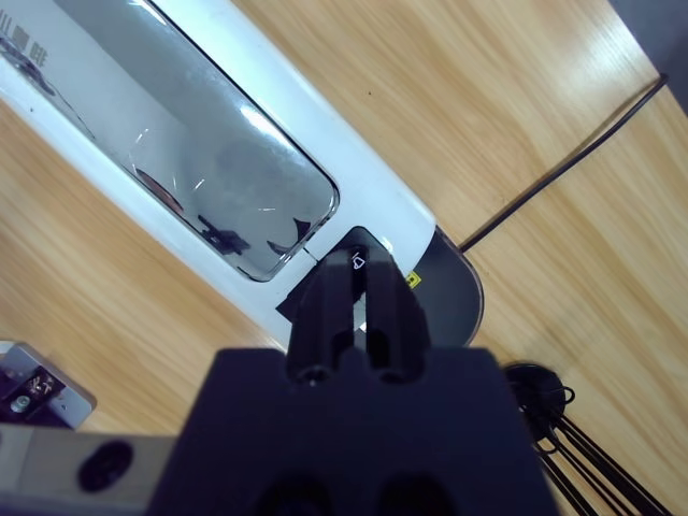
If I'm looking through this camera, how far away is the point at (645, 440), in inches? 16.2 inches
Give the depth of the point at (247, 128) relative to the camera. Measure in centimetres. 11.6 centimetres
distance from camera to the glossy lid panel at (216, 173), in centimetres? 11.8 centimetres
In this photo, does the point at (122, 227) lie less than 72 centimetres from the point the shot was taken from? Yes
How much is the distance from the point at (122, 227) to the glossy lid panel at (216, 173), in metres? 0.280 metres
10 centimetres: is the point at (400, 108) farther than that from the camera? Yes
